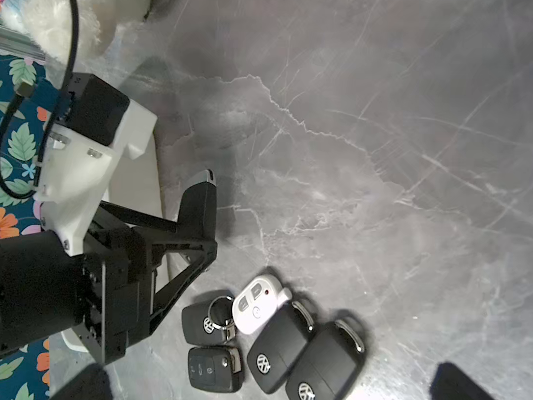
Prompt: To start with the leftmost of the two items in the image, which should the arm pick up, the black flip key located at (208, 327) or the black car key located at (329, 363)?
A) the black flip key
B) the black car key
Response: A

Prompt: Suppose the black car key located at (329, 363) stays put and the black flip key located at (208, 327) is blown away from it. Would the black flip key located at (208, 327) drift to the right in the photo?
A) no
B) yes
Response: A

